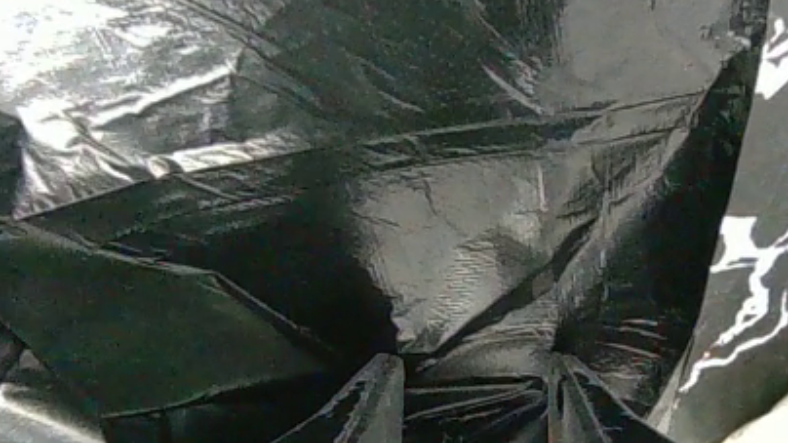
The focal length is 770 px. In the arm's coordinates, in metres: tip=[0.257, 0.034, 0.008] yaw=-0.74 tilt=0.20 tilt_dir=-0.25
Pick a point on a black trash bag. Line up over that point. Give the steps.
Black trash bag: pixel (250, 94)
Going straight down, the gripper lands at: (474, 362)
Offset right in the image: about -0.029 m
Offset up in the image: about 0.064 m
Image right, in the arm's axes = (cos(yaw), sin(yaw)) = (cos(-0.74), sin(-0.74)) = (0.738, -0.674)
Image up, in the arm's axes = (-sin(yaw), cos(yaw)) = (0.674, 0.738)
Move = offset right * image right + offset up * image up = -0.029 * (0.738, -0.674) + 0.064 * (0.674, 0.738) = (0.022, 0.067) m
Target = tip + move = (0.257, 0.034) + (0.022, 0.067) = (0.279, 0.101) m
Length of the move = sqrt(0.022^2 + 0.067^2) = 0.071 m
Lined up already (within 0.02 m)? 0.071 >= 0.02, so no
